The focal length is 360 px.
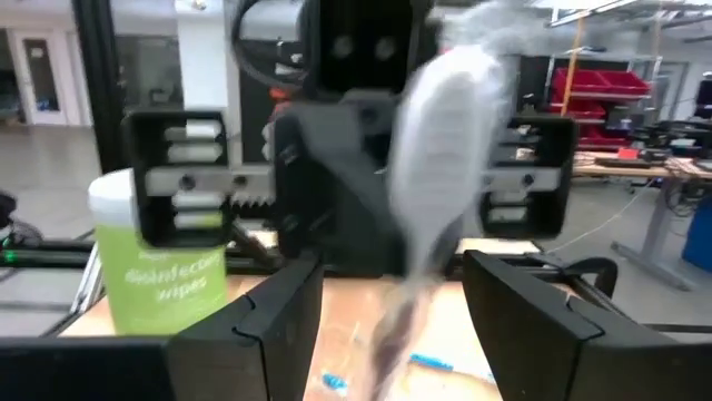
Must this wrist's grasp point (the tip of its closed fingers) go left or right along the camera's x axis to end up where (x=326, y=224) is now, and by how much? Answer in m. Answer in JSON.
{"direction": "left", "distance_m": 0.022}

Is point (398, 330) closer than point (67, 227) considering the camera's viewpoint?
Yes

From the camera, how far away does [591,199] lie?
3.94 metres

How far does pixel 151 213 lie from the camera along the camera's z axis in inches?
5.73

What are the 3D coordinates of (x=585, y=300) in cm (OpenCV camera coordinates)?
(35.1, 15.0, 54.8)

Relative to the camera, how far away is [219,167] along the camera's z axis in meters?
0.15

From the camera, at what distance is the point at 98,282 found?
1.650 ft

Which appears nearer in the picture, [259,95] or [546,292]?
[546,292]

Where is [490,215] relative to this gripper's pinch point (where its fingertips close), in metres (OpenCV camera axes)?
(0.056, -0.012, 0.072)

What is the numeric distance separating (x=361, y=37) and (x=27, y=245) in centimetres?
73.2

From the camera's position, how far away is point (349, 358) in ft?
1.36

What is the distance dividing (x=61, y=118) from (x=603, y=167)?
19.430ft

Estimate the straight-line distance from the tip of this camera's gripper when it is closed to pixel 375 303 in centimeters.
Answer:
43.6

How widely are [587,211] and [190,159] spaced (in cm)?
420.2

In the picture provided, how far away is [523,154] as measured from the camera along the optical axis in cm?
17.4

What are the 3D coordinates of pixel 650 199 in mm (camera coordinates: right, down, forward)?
(3322, -28, 4035)

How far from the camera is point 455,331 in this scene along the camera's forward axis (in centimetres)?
47.2

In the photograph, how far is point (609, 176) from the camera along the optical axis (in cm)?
204.9

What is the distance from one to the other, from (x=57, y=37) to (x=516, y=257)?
5.79 metres

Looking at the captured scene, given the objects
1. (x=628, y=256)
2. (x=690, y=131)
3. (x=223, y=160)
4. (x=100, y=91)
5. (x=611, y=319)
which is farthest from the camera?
(x=690, y=131)

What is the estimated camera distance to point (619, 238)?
2997 millimetres

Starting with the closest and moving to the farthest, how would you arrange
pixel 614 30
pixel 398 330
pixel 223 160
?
1. pixel 398 330
2. pixel 223 160
3. pixel 614 30

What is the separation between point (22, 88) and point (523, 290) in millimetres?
6253

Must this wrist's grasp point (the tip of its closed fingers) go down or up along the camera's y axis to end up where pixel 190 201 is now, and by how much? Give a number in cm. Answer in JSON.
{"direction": "up", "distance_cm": 1.9}

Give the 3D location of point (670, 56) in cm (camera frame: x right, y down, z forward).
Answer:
(392.6, -183.2, 446.9)

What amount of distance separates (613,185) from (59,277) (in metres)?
5.52

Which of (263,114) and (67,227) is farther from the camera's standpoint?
(263,114)
